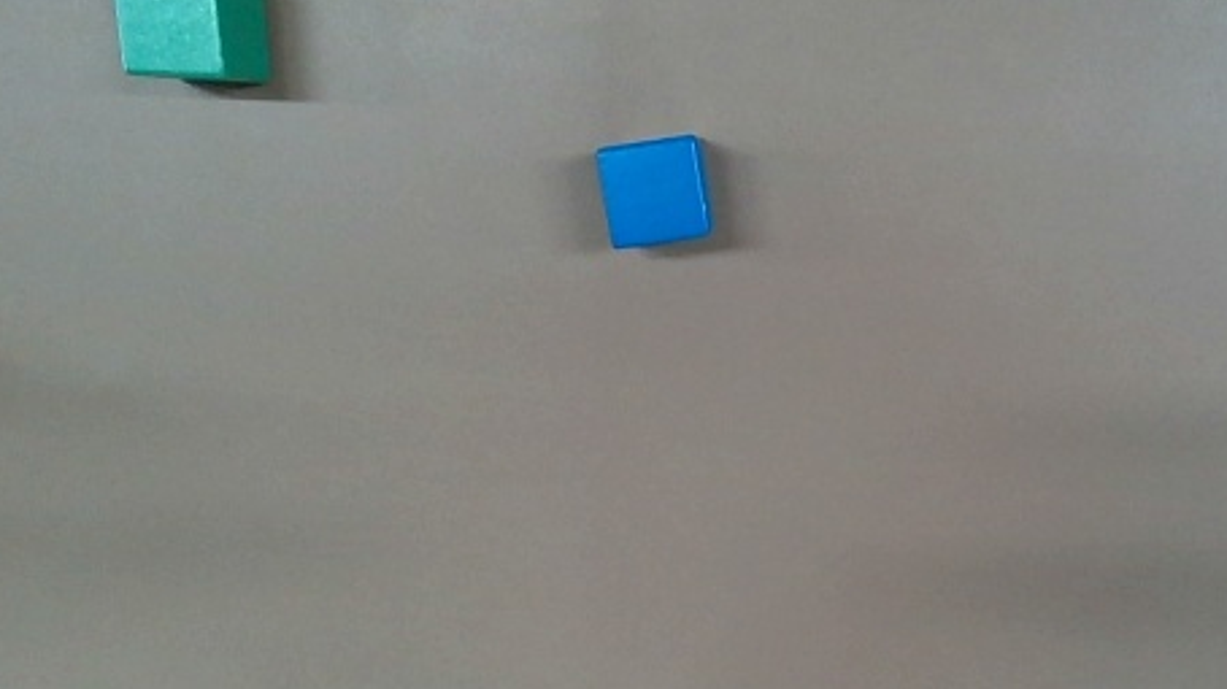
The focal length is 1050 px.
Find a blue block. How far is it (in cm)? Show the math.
Pixel: (655, 179)
Endpoints: (646, 140), (664, 244)
Apparent span = sqrt((664 - 646)^2 + (244 - 140)^2) = 106 px
Real span: about 5.0 cm
Distance from the camera = focal length * real span / apparent span = 1050 * 5.0 / 106 = 49.5 cm
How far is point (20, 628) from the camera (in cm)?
63.1
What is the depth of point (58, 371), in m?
0.586
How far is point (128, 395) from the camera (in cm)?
59.1
